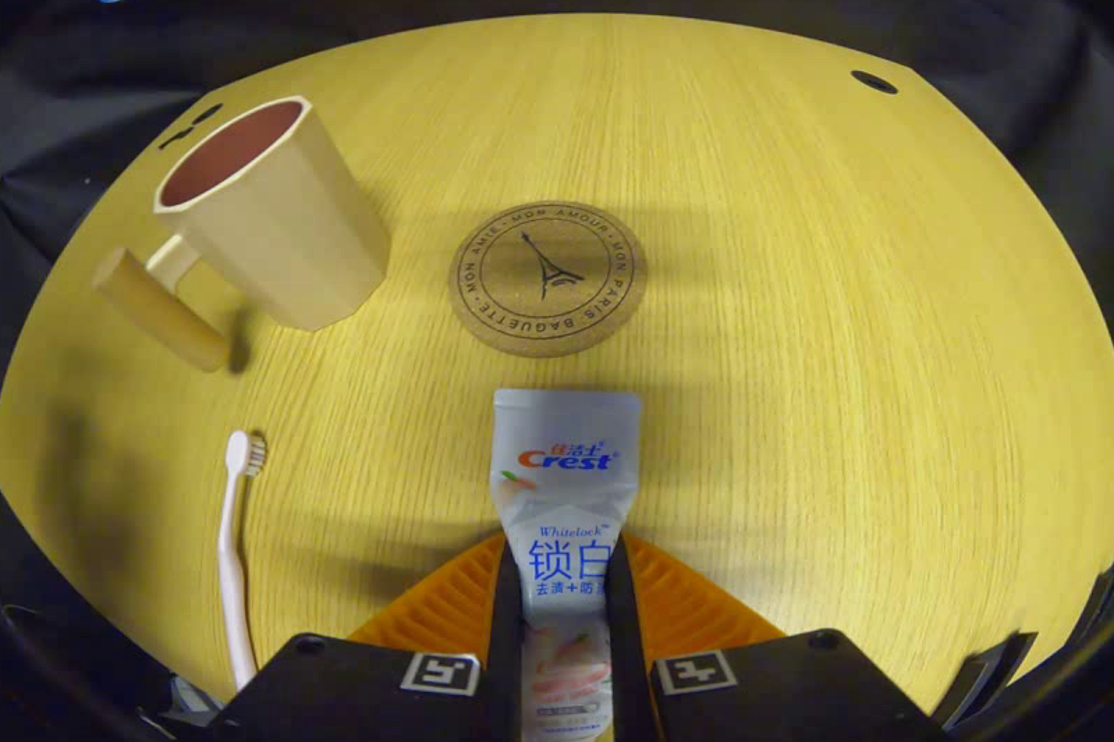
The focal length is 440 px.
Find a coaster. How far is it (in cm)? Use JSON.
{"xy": [549, 265], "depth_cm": 20.5}
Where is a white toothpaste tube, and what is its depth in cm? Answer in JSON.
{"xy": [567, 432], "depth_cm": 13.7}
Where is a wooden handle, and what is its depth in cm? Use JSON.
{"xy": [177, 332], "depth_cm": 14.2}
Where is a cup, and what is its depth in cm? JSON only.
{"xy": [270, 216], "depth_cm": 12.8}
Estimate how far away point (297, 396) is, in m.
0.19
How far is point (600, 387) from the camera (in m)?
0.17
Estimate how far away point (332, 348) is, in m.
0.20
